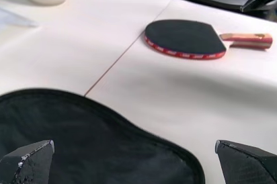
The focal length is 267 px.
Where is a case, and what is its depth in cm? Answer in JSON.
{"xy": [76, 160], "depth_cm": 28.6}
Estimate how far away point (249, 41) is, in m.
0.531
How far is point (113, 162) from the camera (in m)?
0.288
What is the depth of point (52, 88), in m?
0.381
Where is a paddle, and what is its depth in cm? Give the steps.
Location: (185, 37)
Endpoints: (144, 36), (270, 46)
Apparent span = sqrt((270 - 144)^2 + (46 - 36)^2) = 126 px
Actual span ≈ 26.1 cm
Depth = focal length * actual span / apparent span = 267 * 26.1 / 126 = 55.3 cm
